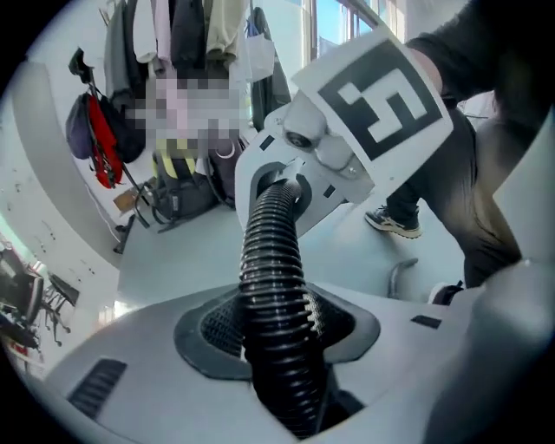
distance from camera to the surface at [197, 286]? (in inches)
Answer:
16.6
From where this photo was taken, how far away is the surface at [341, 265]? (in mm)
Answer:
469
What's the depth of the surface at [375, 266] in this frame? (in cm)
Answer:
44.6
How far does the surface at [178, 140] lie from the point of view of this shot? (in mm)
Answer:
491
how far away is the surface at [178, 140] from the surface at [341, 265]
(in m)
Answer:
0.924
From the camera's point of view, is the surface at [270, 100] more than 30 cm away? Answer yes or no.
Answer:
yes
